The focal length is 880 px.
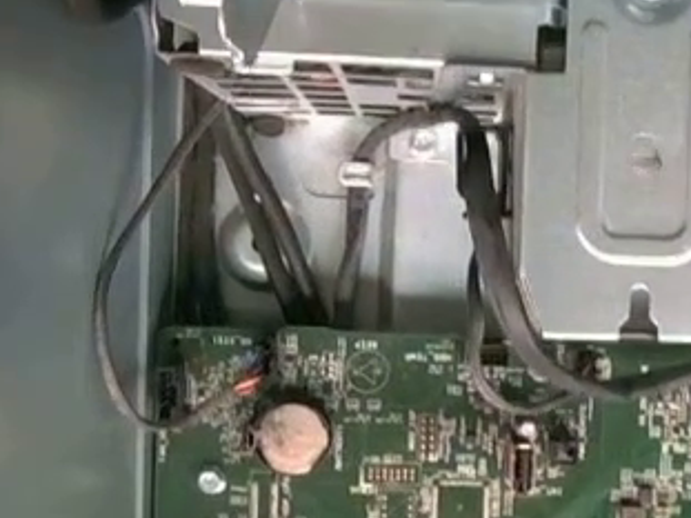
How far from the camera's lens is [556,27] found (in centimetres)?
17.4

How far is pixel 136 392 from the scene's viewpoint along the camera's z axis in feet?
0.836

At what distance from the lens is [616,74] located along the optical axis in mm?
170

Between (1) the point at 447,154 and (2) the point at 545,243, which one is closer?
(2) the point at 545,243

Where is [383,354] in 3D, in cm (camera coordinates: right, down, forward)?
(1.2, 2.8, 26.0)

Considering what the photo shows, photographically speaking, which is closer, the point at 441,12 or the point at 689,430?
the point at 441,12

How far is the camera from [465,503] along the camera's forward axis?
259mm

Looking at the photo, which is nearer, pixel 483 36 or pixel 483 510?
pixel 483 36

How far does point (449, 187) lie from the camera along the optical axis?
27.1 cm

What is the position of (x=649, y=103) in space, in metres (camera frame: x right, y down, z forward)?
(0.061, -0.031, 0.170)

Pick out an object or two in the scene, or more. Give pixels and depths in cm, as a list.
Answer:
- round coin battery (292,430): 25.6 cm

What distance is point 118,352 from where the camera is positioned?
242mm

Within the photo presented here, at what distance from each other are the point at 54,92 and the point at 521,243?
104 millimetres

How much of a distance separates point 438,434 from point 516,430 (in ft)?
0.079

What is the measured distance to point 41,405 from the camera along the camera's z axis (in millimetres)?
197

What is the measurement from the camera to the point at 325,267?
0.908 ft

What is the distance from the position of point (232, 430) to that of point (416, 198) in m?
0.088

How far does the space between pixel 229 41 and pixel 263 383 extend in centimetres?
15.3
